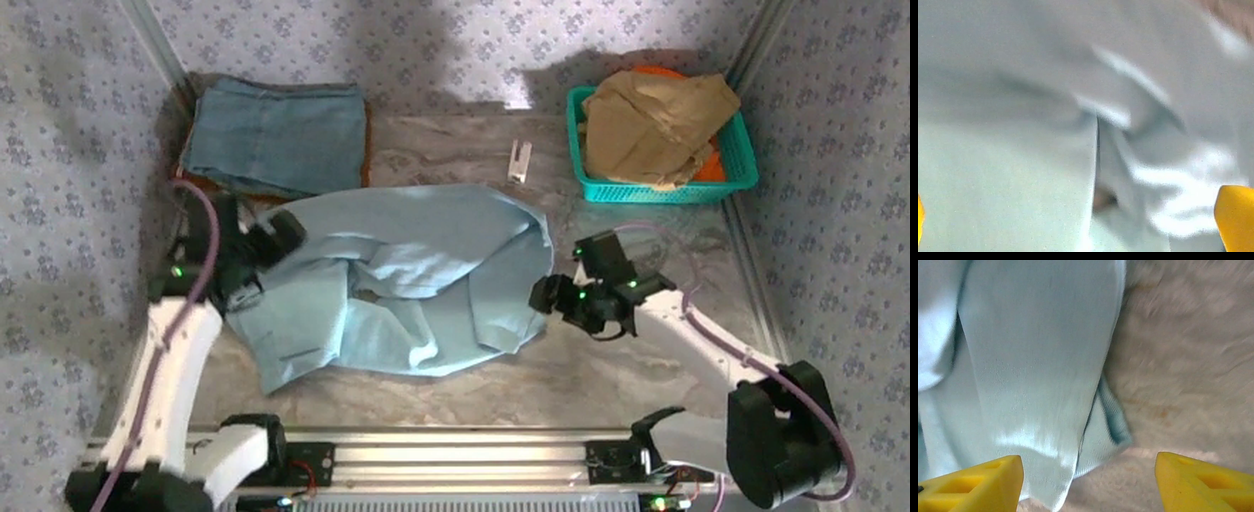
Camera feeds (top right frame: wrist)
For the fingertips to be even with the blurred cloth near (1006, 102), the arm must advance 6.9 inches.
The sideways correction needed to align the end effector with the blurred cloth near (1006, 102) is 2.2 inches to the left.
